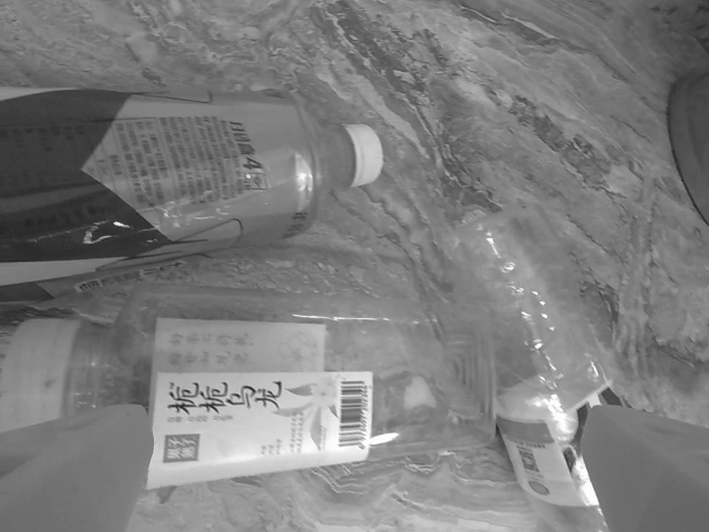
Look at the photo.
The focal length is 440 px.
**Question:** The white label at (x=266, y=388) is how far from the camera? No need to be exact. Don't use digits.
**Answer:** sixteen centimetres

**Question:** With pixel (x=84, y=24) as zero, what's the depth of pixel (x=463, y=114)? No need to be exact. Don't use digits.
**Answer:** eleven centimetres

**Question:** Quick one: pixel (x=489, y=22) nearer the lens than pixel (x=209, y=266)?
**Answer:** nope

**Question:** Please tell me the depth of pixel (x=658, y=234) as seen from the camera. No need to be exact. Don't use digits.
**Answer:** forty centimetres

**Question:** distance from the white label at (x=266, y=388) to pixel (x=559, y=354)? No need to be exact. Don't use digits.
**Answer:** fifteen centimetres

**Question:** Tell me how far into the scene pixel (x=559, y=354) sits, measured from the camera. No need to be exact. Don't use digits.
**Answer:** twenty-two centimetres

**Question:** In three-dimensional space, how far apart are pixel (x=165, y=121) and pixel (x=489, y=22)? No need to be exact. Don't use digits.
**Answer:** thirty centimetres

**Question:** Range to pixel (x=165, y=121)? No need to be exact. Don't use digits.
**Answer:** fifteen centimetres

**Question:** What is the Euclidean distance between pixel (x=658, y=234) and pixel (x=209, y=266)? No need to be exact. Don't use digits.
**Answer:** forty centimetres

